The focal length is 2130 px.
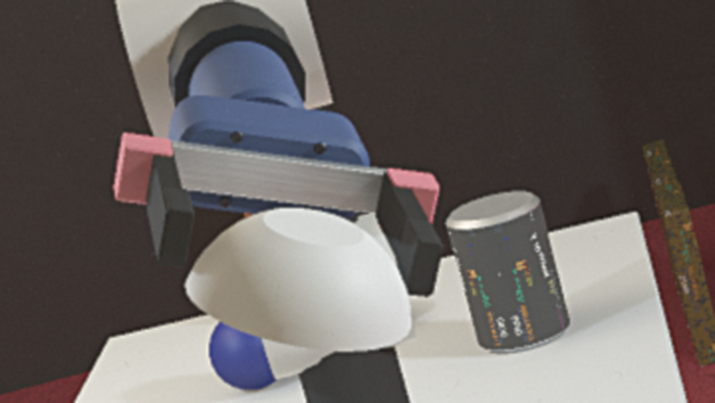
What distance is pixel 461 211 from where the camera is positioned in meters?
1.66

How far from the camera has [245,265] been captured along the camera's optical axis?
0.74 meters

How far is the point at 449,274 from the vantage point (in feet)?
6.23

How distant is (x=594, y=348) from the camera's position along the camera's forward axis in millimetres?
1606

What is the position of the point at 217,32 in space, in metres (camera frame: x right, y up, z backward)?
(-0.063, 0.075, -0.952)

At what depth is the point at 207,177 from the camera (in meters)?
0.84

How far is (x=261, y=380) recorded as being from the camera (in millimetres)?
1700

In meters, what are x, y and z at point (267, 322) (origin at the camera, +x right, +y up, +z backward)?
(-0.031, -0.042, -0.728)

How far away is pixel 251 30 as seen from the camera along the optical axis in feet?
3.13

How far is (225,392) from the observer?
1742mm
